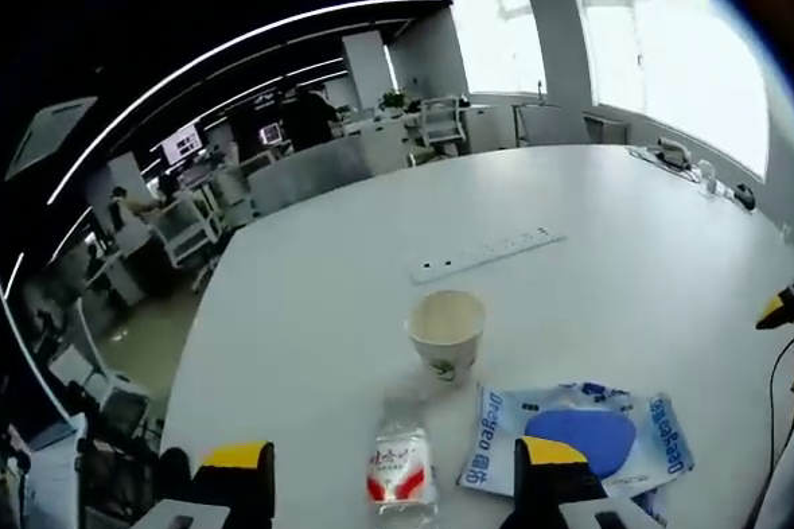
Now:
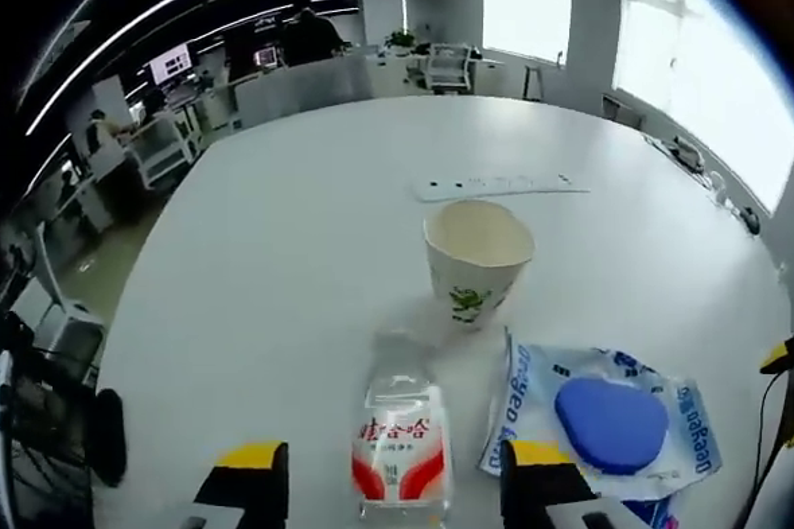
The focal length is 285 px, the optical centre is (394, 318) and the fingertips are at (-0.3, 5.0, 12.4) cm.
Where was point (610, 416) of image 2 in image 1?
[576, 437]
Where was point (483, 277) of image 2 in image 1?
[451, 351]
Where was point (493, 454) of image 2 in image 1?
[469, 473]
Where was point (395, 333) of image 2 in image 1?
[397, 394]
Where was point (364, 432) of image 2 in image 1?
[373, 460]
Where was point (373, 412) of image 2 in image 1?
[377, 447]
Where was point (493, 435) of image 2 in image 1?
[467, 460]
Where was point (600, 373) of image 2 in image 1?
[568, 404]
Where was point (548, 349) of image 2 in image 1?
[518, 392]
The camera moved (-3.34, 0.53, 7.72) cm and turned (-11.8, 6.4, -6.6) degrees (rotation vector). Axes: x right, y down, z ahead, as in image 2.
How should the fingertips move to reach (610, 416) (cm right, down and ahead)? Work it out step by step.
Match in image 1: (576, 437)
Lens distortion: too large to triangulate
Estimated depth ≈ 15.0 cm
Right of the camera ≈ 15.4 cm
Down from the camera ≈ 7.0 cm
Offset = (right, down, depth) − fingertips = (15.4, 7.0, 15.0) − (-0.3, 5.0, 12.4) = (15.7, 2.0, 2.6) cm
Would the fingertips close on that exact spot? no
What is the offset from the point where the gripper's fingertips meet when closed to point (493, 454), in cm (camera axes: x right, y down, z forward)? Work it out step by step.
Match in image 1: (469, 473)
Lens distortion: large, but it mostly cancels out here
Without the rotation = (469, 473) rotated by (11.8, -6.4, 6.6) degrees = (418, 407)
Parallax in x = 418 − 493 = -75 px
Pixels from centre = 418 − 394 = 24 px
Depth = (focal length × move right − pixels from centre × move ahead) / parallax = (285 × (-3.34) − 24 × 7.72) / (-75) = (-951.9 − 185.28) / (-75) = -1137.18 / (-75) = 15.2 cm
Right of the camera ≈ 6.0 cm
Down from the camera ≈ 8.3 cm
Offset = (right, down, depth) − fingertips = (6.0, 8.3, 15.2) − (-0.3, 5.0, 12.4) = (6.3, 3.3, 2.8) cm
Would the fingertips close on that exact spot? no
